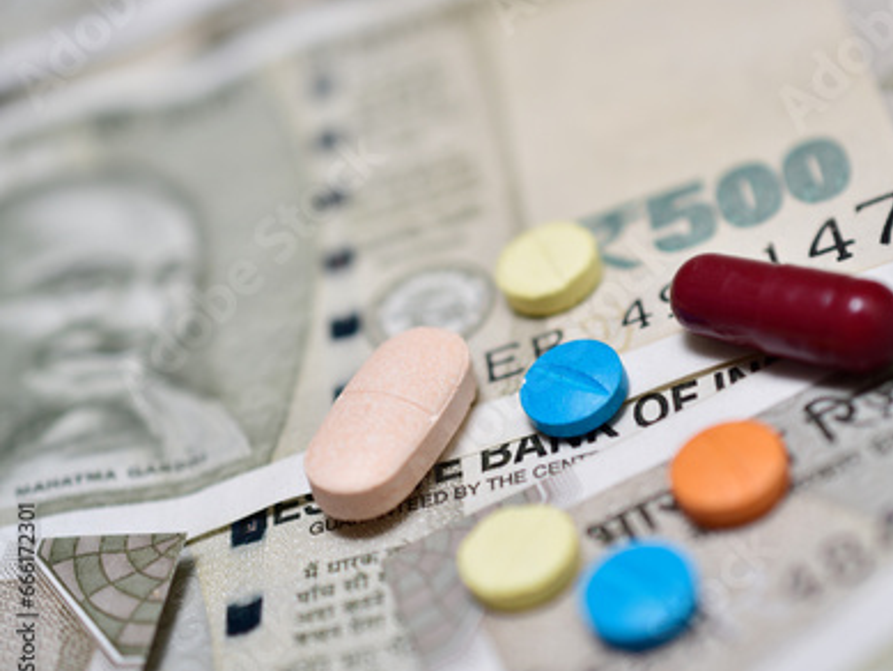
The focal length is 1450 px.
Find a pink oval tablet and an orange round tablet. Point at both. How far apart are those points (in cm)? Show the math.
Pink oval tablet: pixel (391, 423), depth ≈ 11.5 cm
Orange round tablet: pixel (731, 474), depth ≈ 10.7 cm
Difference in the image plane ≈ 2.6 cm
Depth difference = 11.5 - 10.7 = 0.8 cm
Straight-line distance = √(difference in the image plane² + depth difference²) = √(2.6² + 0.8²) = 2.7 cm
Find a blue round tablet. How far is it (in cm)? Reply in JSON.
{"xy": [641, 596], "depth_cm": 10.3}
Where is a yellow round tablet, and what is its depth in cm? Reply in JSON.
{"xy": [519, 557], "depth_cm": 10.7}
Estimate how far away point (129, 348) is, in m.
0.142
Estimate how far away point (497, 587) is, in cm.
10.6
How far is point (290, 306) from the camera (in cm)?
14.2
